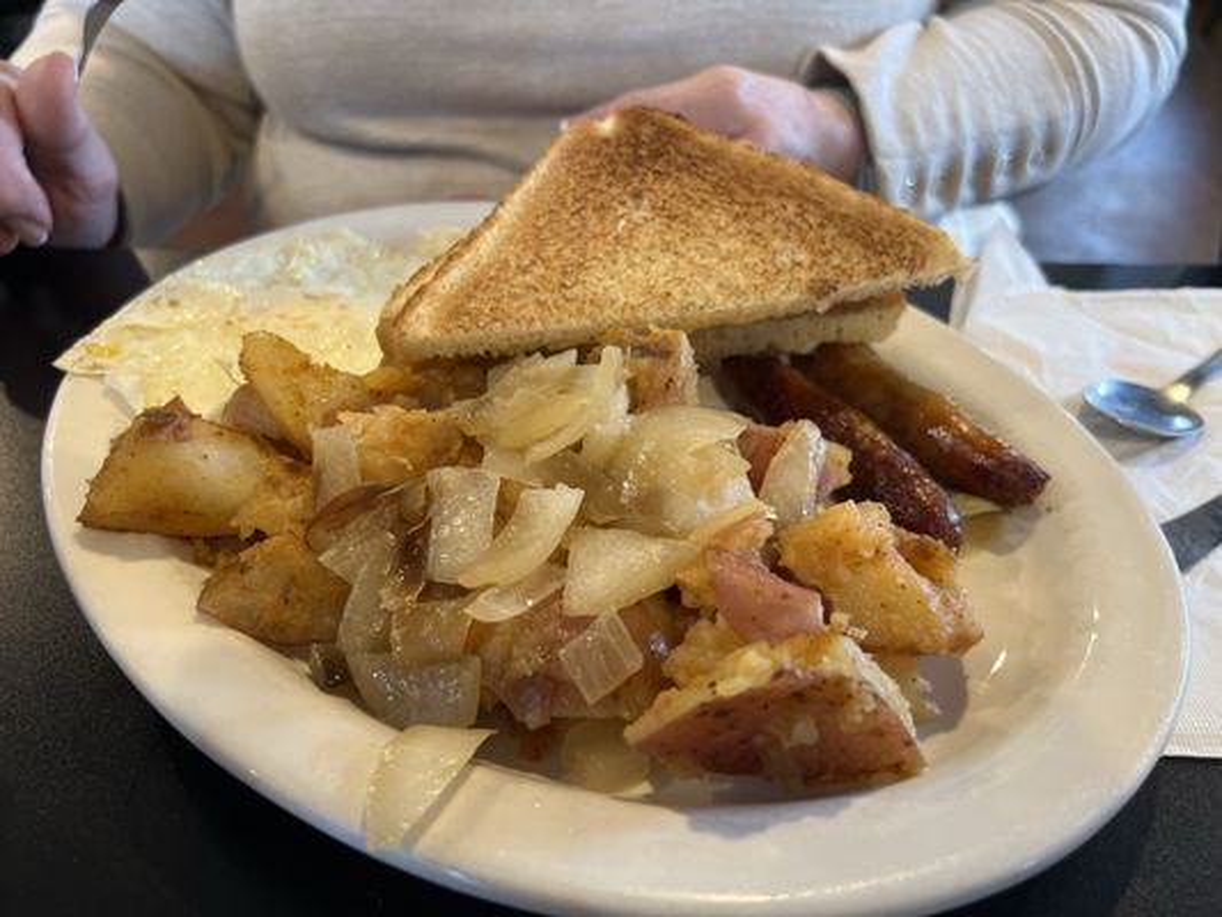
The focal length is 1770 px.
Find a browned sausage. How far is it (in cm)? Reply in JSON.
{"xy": [927, 425], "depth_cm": 41.1}
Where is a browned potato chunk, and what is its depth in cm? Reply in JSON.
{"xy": [780, 714], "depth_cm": 30.9}
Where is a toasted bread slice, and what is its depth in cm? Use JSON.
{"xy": [654, 244], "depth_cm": 45.1}
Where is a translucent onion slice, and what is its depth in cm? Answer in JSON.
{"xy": [544, 402], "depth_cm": 35.3}
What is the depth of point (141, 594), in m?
0.336
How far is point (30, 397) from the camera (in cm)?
43.3
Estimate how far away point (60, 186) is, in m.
0.509
